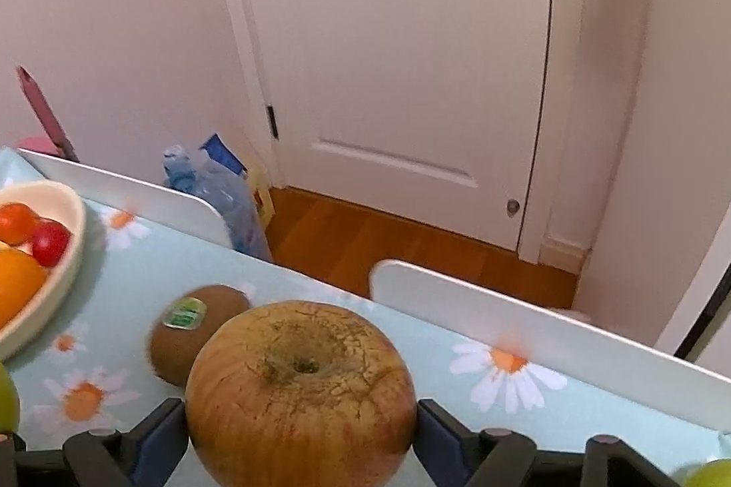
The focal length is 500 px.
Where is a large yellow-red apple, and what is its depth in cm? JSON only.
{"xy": [301, 400], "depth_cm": 11.5}
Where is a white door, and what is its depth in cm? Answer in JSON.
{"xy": [410, 80], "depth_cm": 110.8}
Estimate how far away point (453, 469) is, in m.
0.100
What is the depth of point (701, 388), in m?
0.180
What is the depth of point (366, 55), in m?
1.122
